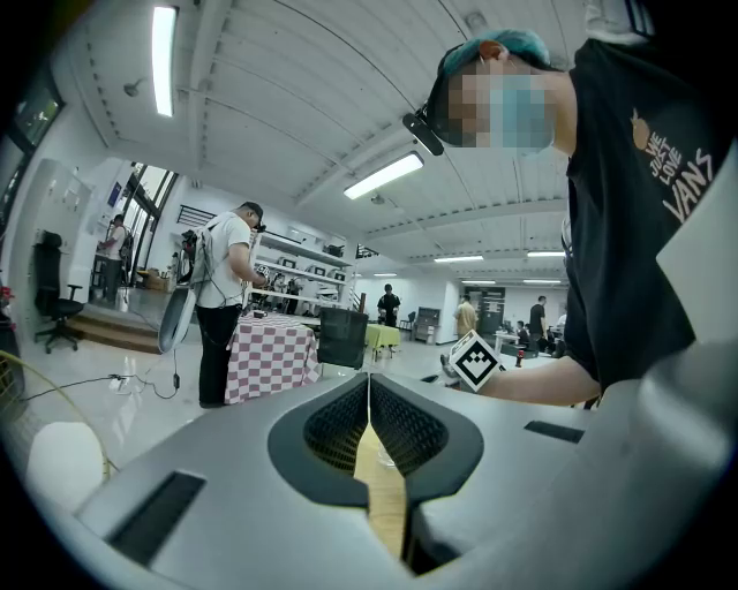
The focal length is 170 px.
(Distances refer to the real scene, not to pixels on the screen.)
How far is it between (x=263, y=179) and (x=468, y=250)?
512.3cm

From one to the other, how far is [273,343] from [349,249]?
335.7 centimetres

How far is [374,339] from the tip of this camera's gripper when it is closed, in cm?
336.5

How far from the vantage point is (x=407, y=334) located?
562.8cm

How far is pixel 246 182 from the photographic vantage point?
2.511 metres

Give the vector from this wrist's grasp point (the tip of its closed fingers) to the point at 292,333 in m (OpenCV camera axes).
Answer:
(-0.642, 0.293, 1.219)

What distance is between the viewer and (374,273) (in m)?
6.178

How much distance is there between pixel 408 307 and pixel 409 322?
0.491 m

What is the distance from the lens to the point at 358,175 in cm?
239.5

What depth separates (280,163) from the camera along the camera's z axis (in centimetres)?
214.8

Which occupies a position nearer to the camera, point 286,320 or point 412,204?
point 286,320

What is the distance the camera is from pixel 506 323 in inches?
185.35

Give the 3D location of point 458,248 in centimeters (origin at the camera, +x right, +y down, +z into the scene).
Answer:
(244.1, -119.1, 445.0)

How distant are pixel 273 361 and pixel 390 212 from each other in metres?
3.273

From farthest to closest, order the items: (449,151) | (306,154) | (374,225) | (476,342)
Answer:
(374,225), (306,154), (449,151), (476,342)

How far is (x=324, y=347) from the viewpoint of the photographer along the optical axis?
1735mm

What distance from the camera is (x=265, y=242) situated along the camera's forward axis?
269.1 cm

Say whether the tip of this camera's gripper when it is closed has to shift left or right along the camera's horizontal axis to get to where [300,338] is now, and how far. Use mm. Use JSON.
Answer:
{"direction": "left", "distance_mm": 594}

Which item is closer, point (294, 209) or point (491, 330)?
point (294, 209)

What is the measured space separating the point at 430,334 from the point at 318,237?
6255mm

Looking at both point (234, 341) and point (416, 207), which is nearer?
point (234, 341)

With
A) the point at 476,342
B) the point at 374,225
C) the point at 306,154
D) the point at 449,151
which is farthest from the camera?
the point at 374,225

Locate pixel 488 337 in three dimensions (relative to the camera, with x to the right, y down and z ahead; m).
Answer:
(3.936, 1.533, 5.058)

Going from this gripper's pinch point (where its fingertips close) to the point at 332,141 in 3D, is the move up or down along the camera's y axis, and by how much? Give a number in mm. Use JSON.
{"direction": "up", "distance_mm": 1935}

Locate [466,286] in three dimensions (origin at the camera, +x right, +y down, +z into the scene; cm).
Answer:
(329.7, -16.7, 552.2)

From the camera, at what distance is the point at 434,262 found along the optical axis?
463.0cm

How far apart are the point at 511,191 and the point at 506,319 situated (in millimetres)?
4357
